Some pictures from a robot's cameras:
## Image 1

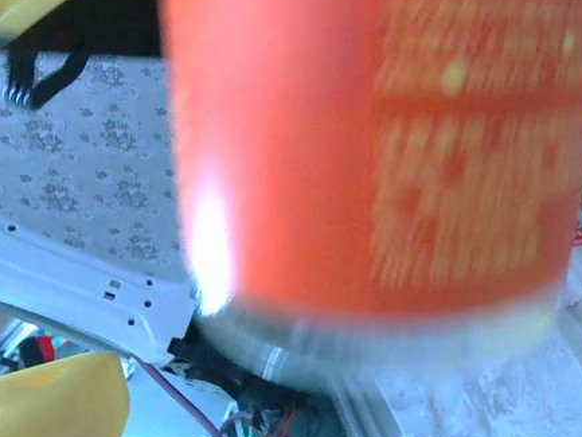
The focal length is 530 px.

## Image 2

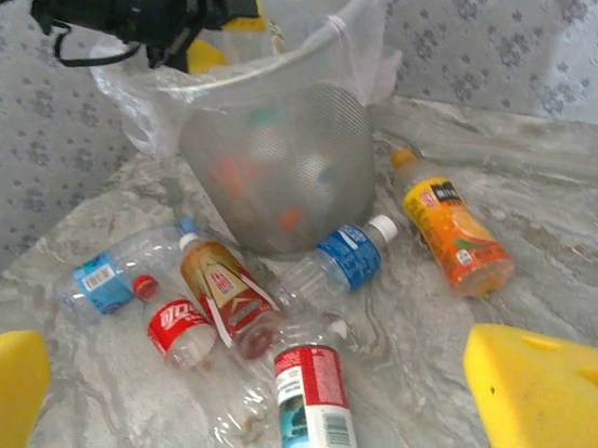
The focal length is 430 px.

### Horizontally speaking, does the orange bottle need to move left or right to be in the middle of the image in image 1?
left

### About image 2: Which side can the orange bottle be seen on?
right

